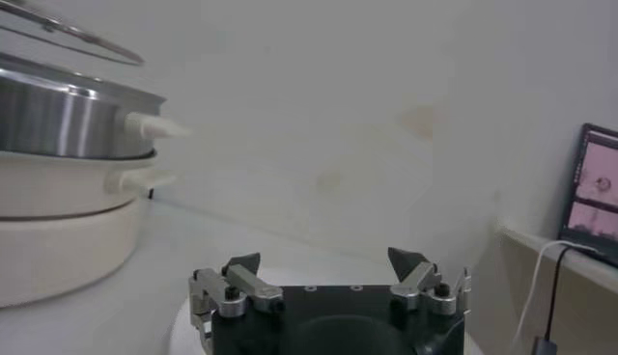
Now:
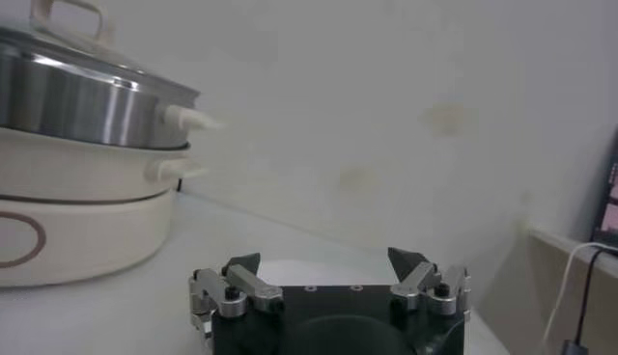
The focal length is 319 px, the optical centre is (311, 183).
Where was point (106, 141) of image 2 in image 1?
[62, 153]
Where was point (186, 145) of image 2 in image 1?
[152, 153]
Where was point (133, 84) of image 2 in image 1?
[90, 92]
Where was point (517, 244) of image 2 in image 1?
[490, 243]
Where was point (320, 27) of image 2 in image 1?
[293, 31]
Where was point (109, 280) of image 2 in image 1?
[70, 297]
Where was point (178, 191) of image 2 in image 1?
[149, 199]
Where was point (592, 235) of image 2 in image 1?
[560, 233]
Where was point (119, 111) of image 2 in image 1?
[75, 121]
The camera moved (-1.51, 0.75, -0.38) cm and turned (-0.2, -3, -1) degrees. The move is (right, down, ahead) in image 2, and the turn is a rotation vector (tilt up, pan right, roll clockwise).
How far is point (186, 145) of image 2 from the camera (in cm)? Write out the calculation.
Same point in image 1: (152, 153)
Lens distortion: small
With the camera's turn undone = (152, 153) rotated by (0.2, 3, 1) degrees = (173, 150)
Parallax in x = 173 − 186 = -13 px
Pixels from centre = 173 − 311 = -138 px
Depth = (focal length × move right − pixels from centre × move ahead) ÷ parallax = (319 × (-1.51) − (-138) × (-0.38)) ÷ (-13) = (-481.69 − 52.44) ÷ (-13) = -534.13 ÷ (-13) = 41.1 cm
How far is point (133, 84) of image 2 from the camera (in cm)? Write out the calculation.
Same point in image 1: (90, 92)
Lens distortion: small
With the camera's turn undone = (90, 92) rotated by (0.2, 3, 1) degrees = (115, 90)
Parallax in x = 115 − 133 = -18 px
Pixels from centre = 115 − 311 = -196 px
Depth = (focal length × move right − pixels from centre × move ahead) ÷ parallax = (319 × (-1.51) − (-196) × (-0.38)) ÷ (-18) = (-481.69 − 74.48) ÷ (-18) = -556.17 ÷ (-18) = 30.9 cm
